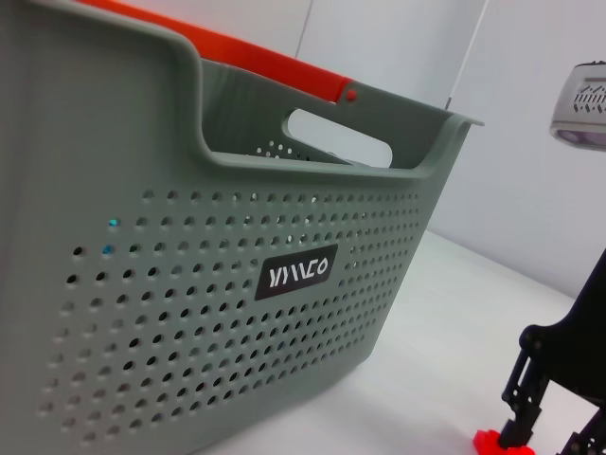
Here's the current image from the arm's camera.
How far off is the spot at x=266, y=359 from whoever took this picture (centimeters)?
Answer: about 29.5 cm
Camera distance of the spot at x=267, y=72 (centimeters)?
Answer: about 51.0 cm
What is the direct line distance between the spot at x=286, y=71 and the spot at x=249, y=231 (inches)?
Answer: about 11.6 in
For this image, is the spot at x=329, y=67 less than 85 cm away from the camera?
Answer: yep
